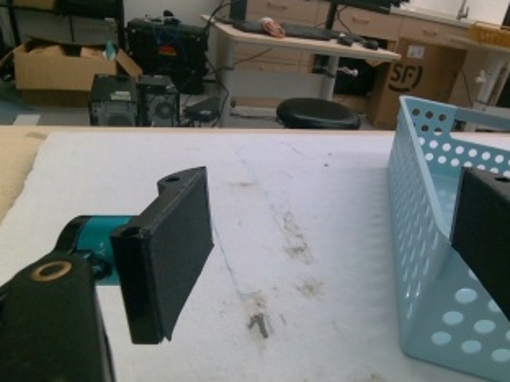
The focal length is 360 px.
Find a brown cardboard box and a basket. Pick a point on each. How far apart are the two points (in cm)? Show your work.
Brown cardboard box: at (419, 75), depth ~ 259.5 cm
Basket: at (489, 35), depth ~ 209.0 cm
Gap in the image plane ~ 26.6 cm
Depth gap = 259.5 - 209.0 = 50.5 cm
Total distance = sqrt(gap in the image plane**2 + depth gap**2) = sqrt(26.6**2 + 50.5**2) = 57.1 cm
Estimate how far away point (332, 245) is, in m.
0.271
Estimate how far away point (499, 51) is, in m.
2.048
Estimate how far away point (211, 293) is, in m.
0.212
